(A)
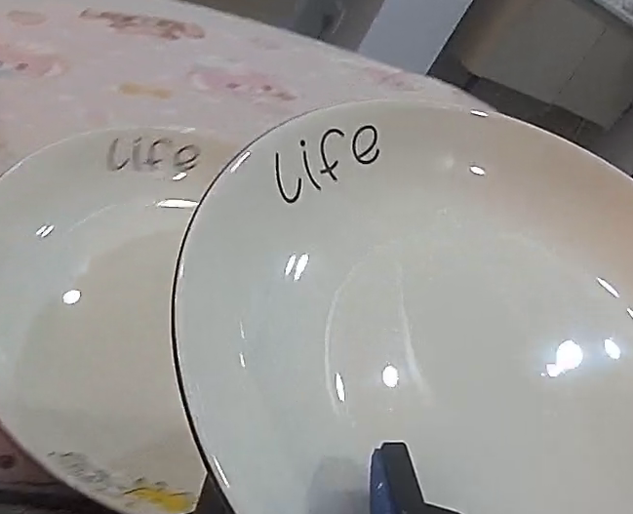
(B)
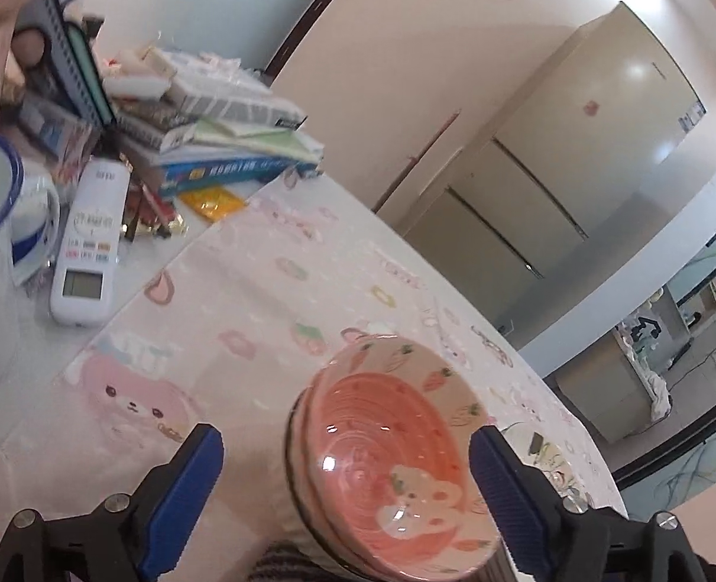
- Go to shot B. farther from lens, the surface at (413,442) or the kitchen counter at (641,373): the kitchen counter at (641,373)
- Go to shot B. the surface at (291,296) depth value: 295 mm
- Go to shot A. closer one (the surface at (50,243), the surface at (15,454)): the surface at (15,454)
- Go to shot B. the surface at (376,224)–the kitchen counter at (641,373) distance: 1734 mm
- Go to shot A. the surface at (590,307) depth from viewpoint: 191 mm
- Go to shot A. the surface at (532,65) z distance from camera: 1673 mm
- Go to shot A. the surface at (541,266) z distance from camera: 197 mm
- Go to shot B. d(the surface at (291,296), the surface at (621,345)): 1701 mm
